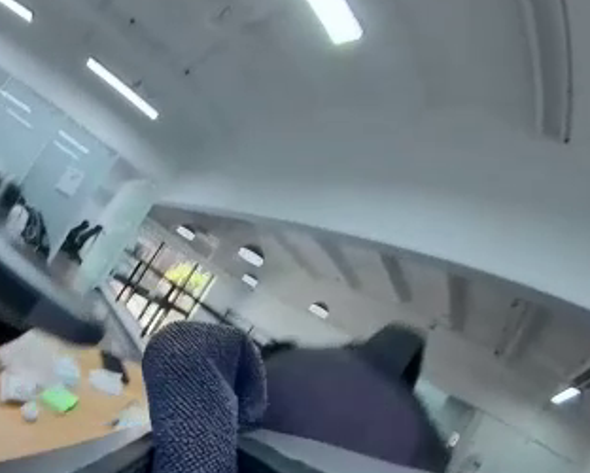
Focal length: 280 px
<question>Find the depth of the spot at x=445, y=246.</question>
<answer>~2.03 m</answer>
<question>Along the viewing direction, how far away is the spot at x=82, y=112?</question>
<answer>~3.68 m</answer>
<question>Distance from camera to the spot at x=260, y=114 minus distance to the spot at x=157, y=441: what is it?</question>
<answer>~3.80 m</answer>
